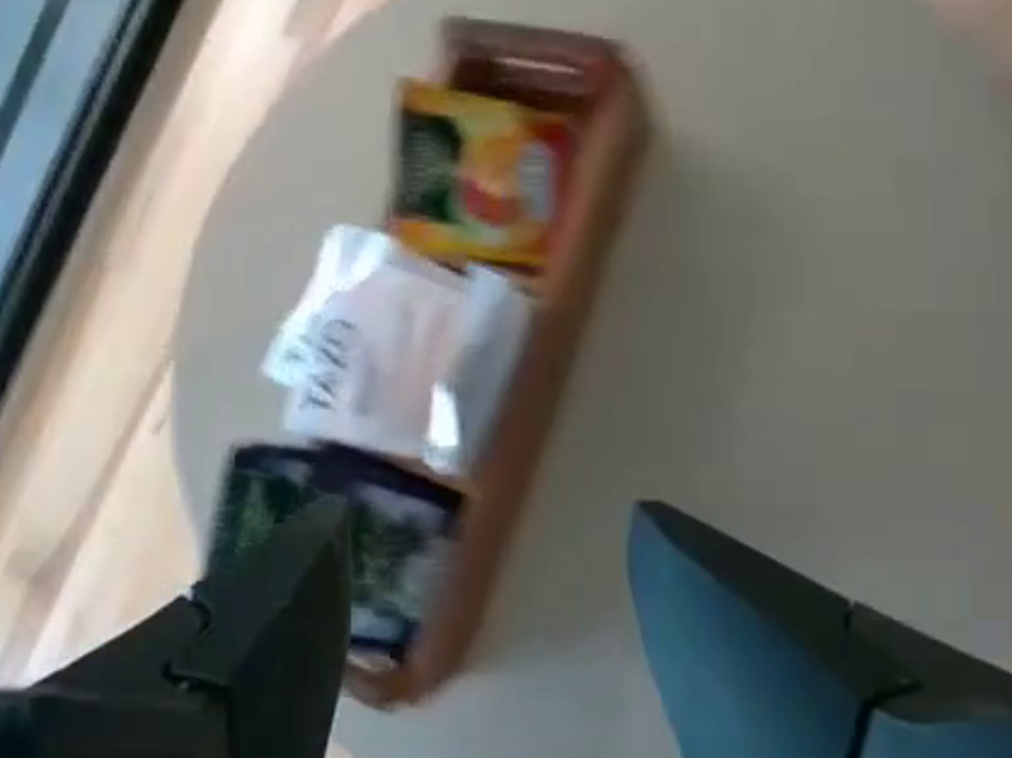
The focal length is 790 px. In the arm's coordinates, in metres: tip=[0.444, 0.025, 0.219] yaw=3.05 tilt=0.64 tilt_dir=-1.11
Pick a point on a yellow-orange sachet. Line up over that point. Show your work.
Yellow-orange sachet: at (478, 175)
Spot straight below the gripper: (663, 546)
Offset right in the image ≈ -0.050 m
Offset up in the image ≈ 0.132 m
Image right, in the arm's axes = (cos(yaw), sin(yaw)) = (cos(3.05), sin(3.05)) = (-0.996, 0.091)
Image up, in the arm's axes = (-sin(yaw), cos(yaw)) = (-0.091, -0.996)
Move = offset right × image right + offset up × image up = -0.050 × (-0.996, 0.091) + 0.132 × (-0.091, -0.996) = (0.038, -0.136) m
Goal = tip + move = (0.444, 0.025) + (0.038, -0.136) = (0.482, -0.111) m
Distance to move = √(0.038² + (-0.136)²) = 0.141 m
Already lined up (within 0.02 m)? 0.141 ≥ 0.02, so no
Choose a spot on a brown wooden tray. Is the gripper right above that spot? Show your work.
Brown wooden tray: at (587, 107)
Spot straight below the gripper: (663, 546)
Offset right in the image ≈ -0.012 m
Offset up in the image ≈ 0.155 m
Image right, in the arm's axes = (cos(yaw), sin(yaw)) = (cos(3.05), sin(3.05)) = (-0.996, 0.091)
Image up, in the arm's axes = (-sin(yaw), cos(yaw)) = (-0.091, -0.996)
Move = offset right × image right + offset up × image up = -0.012 × (-0.996, 0.091) + 0.155 × (-0.091, -0.996) = (-0.002, -0.155) m
Goal = tip + move = (0.444, 0.025) + (-0.002, -0.155) = (0.442, -0.130) m
Distance to move = √((-0.002)² + (-0.155)²) = 0.155 m
Lined up (within 0.02 m)? 0.155 ≥ 0.02, so no
